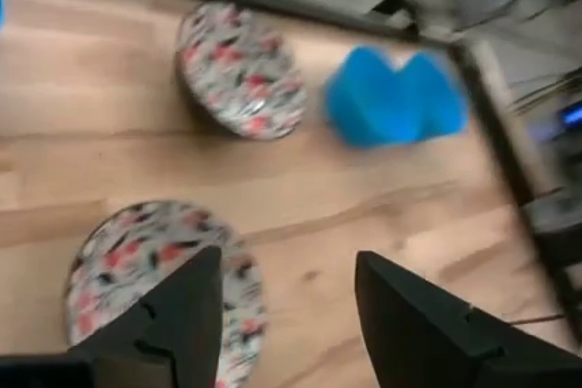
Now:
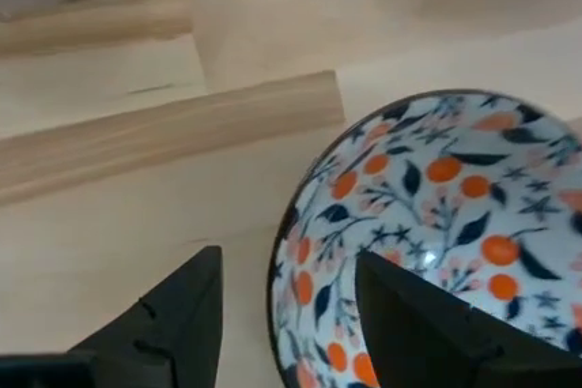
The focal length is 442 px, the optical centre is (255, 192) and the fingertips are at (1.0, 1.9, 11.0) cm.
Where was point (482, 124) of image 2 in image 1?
[183, 220]
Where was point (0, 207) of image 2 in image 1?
out of view
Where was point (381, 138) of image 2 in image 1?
[131, 226]
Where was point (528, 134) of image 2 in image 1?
[205, 225]
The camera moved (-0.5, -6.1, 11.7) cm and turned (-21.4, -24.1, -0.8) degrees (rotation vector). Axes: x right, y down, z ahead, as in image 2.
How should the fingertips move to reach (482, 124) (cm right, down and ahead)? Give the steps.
In image 1: (183, 220)
Lens distortion: small
With the camera's turn undone = (183, 220) rotated by (21.4, 24.1, 0.8) degrees = (376, 47)
Parallax in x = 376 - 482 = -106 px
Pixels from centre = 376 - 255 = 121 px
Depth = (focal length * move right - pixels from centre * move ahead) / parallax = (442 * (-0.5) - 121 * 11.7) / (-106) = (-221 - 1415.7) / (-106) = -1636.7 / (-106) = 15.4 cm
Right of the camera = (x - centre x) * depth / focal length = (482 - 255) * 15.4 / 442 = 7.9 cm
Down from the camera = (y - centre y) * depth / focal length = (124 - 192) * 15.4 / 442 = -2.4 cm
Offset = (right, down, depth) - fingertips = (7.9, -2.4, 15.4) - (1.0, 1.9, 11.0) = (6.9, -4.3, 4.4) cm
Between the fingers? no
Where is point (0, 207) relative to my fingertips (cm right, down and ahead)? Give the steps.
In image 1: out of view, so can't triangulate
Depth ~ 16.5 cm
Right of the camera = (x - centre x) * depth / focal length = (0 - 255) * 16.5 / 442 = -9.5 cm
Down from the camera = (y - centre y) * depth / focal length = (207 - 192) * 16.5 / 442 = 0.6 cm
Offset = (right, down, depth) - fingertips = (-9.5, 0.6, 16.5) - (1.0, 1.9, 11.0) = (-10.5, -1.3, 5.5) cm
Between the fingers? no
